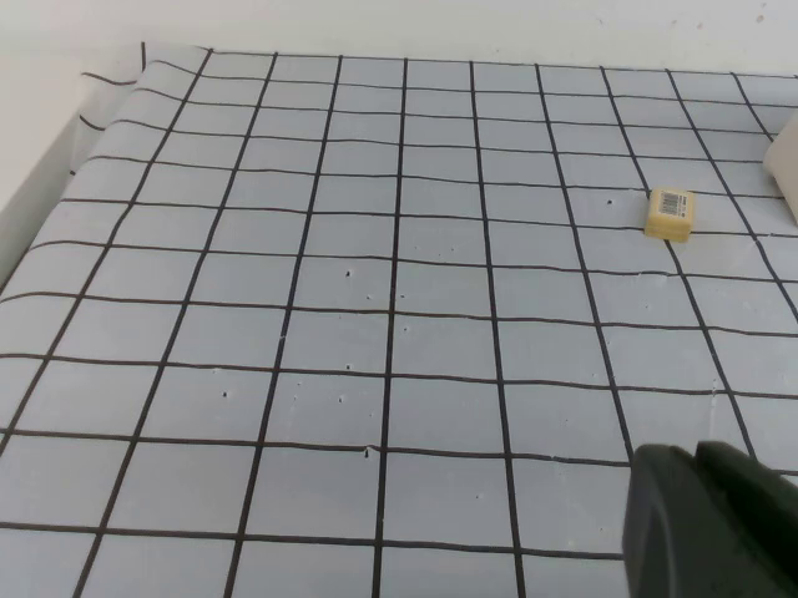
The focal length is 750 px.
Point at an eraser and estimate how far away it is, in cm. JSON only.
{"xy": [671, 206], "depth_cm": 39.5}
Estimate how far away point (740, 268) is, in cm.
36.3
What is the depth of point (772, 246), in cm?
37.6
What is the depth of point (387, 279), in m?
0.35
